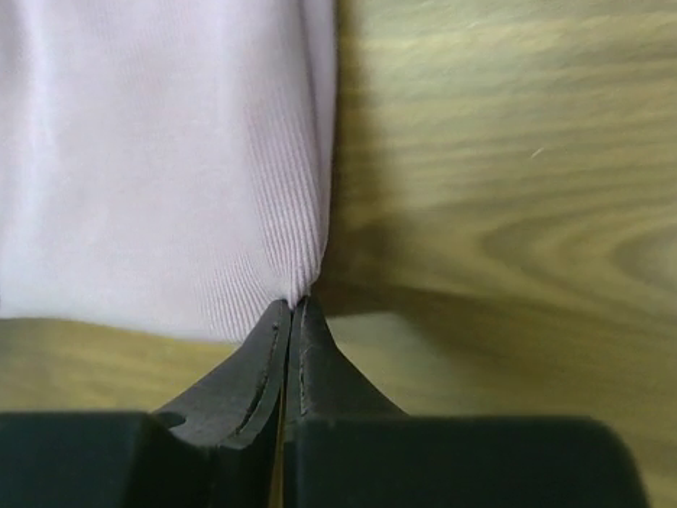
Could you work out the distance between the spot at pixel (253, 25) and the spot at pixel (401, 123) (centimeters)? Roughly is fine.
4

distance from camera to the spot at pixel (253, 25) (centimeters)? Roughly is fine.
14

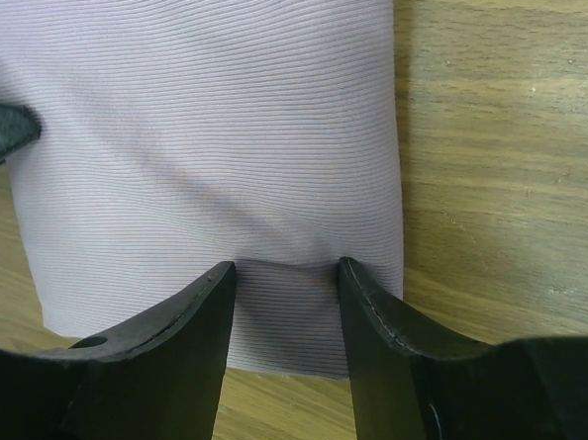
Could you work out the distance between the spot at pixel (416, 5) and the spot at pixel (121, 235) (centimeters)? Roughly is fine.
14

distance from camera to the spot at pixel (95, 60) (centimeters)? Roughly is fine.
15

